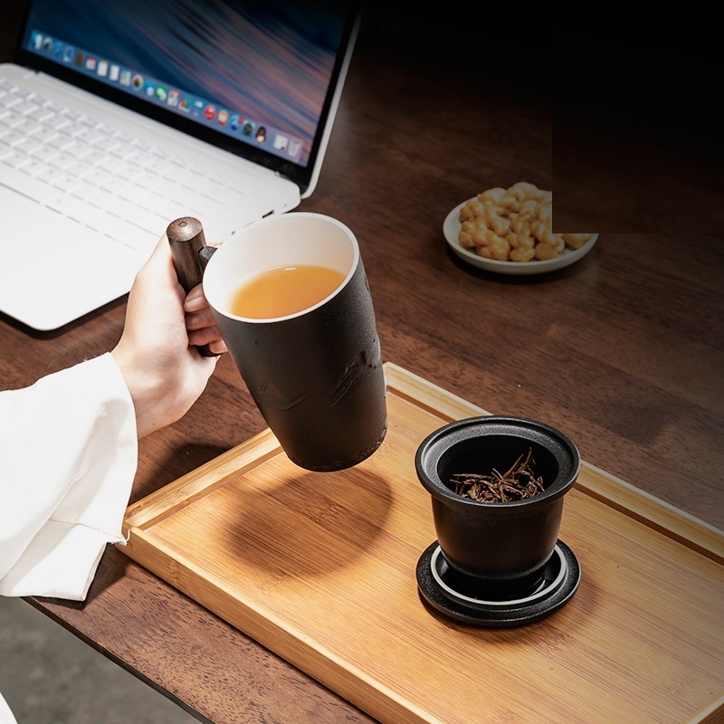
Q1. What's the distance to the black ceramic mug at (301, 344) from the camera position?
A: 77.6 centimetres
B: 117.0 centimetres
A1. A

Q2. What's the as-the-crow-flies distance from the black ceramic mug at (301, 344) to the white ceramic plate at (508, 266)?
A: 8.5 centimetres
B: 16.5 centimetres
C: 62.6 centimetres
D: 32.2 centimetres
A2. D

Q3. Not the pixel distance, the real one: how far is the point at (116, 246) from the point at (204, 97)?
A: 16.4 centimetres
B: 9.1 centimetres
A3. A

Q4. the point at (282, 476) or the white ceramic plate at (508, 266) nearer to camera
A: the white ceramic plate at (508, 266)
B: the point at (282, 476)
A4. B

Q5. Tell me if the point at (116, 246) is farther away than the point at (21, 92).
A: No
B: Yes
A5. A

